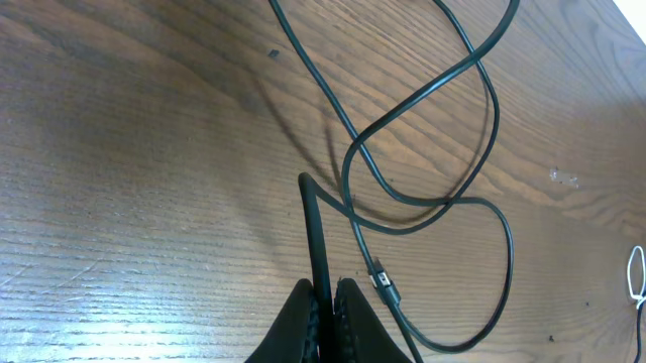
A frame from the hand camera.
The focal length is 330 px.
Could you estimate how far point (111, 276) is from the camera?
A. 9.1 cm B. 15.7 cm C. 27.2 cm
B. 15.7 cm
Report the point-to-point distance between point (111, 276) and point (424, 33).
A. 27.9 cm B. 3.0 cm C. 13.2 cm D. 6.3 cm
A. 27.9 cm
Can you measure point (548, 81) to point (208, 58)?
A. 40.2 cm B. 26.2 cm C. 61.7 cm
A. 40.2 cm
